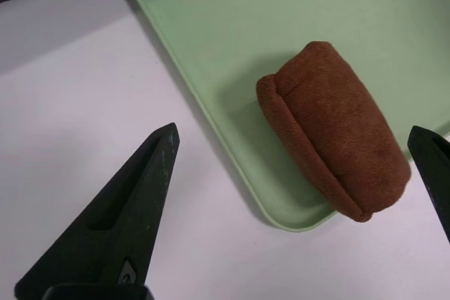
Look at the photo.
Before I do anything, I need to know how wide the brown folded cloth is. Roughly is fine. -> Around 3in
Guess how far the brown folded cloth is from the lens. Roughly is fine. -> Around 8in
